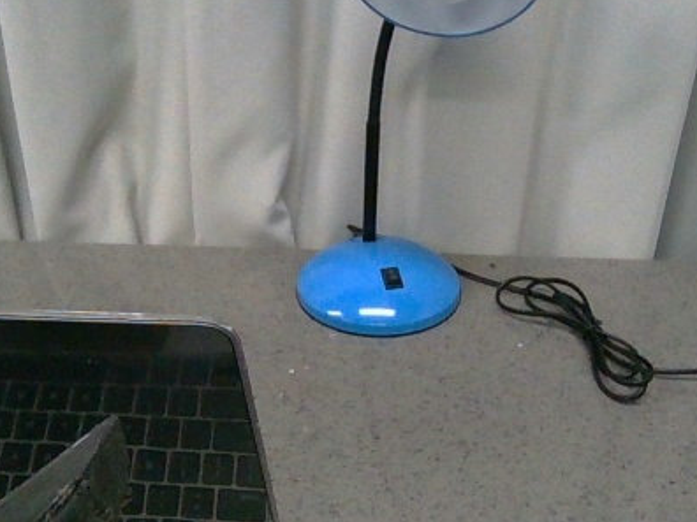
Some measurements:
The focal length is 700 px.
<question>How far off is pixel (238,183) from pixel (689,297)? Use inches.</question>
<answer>16.2 inches</answer>
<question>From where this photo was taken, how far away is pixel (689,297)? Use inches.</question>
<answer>24.0 inches</answer>
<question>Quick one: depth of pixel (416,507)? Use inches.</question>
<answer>16.0 inches</answer>
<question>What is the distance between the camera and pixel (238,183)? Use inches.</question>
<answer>25.4 inches</answer>
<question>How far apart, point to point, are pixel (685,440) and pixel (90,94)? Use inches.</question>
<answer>21.8 inches</answer>
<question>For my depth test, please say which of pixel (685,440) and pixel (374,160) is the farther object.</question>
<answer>pixel (374,160)</answer>
